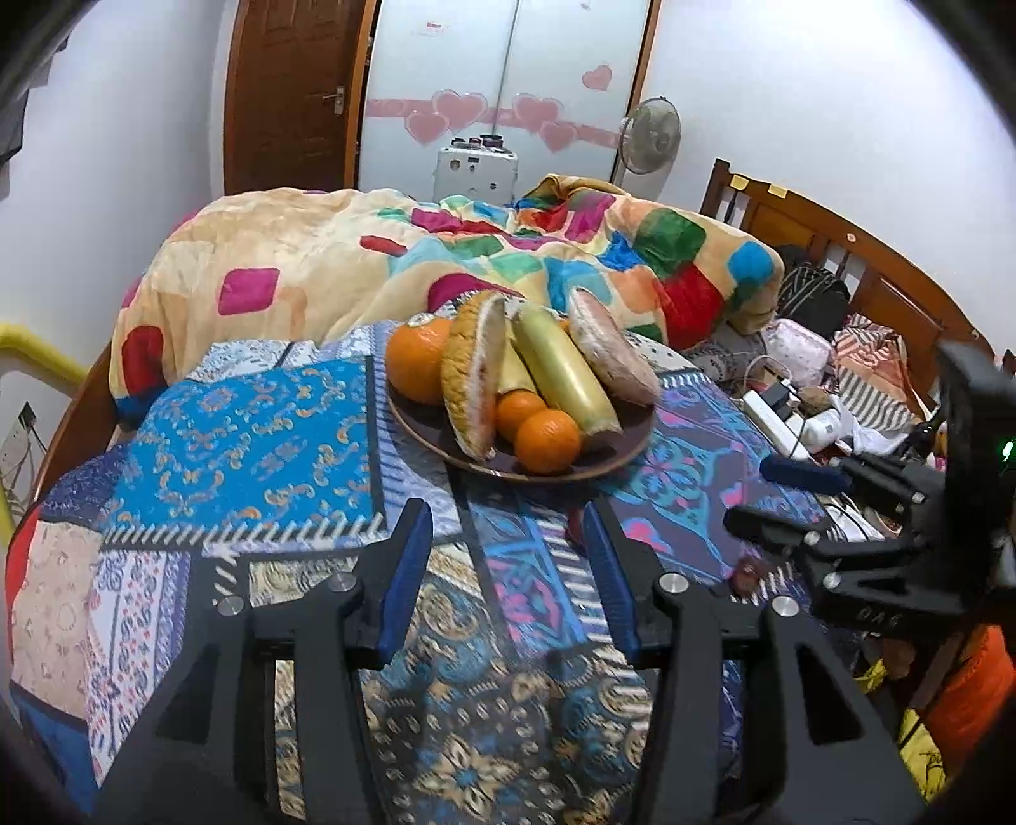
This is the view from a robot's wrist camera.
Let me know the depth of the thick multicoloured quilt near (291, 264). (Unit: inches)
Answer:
Roughly 18.7 inches.
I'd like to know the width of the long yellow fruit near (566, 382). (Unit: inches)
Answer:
1.4 inches, roughly.
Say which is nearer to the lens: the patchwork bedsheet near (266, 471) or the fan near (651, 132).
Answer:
That's the patchwork bedsheet.
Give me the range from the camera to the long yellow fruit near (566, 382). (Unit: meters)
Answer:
Looks like 0.238 meters.
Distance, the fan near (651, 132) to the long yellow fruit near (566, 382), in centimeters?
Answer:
Just about 179.9 centimeters.
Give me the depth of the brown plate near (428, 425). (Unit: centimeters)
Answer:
It's roughly 24.3 centimeters from the lens.
